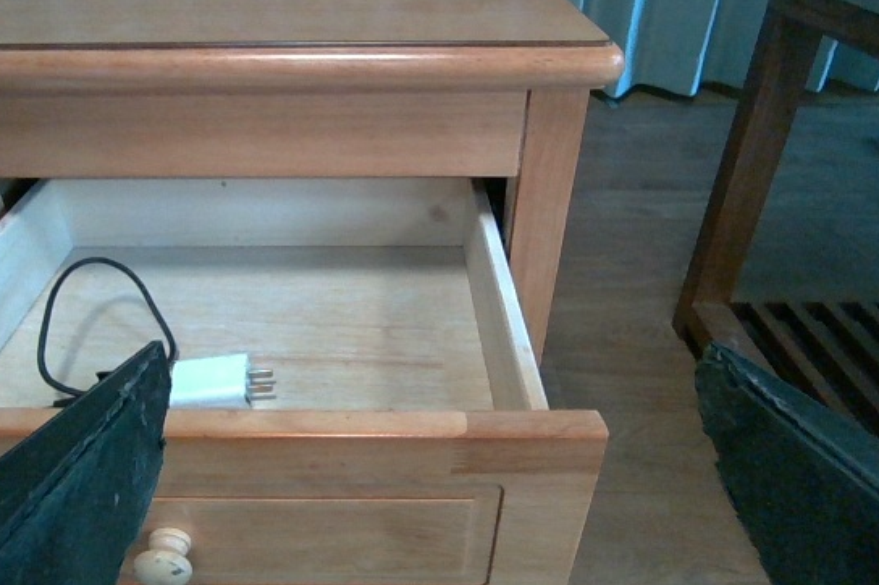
- from the fingertips, is the pale knob under 0.6m away
Answer yes or no.
- Yes
